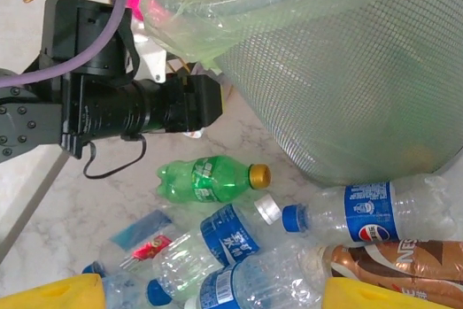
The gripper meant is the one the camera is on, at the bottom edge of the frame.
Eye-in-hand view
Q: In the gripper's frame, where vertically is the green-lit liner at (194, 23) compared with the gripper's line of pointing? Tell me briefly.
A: 5.8 centimetres up in the wrist view.
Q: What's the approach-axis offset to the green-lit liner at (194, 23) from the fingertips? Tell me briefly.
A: 16.7 centimetres forward.
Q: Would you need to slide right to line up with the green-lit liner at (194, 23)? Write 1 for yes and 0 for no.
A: 0
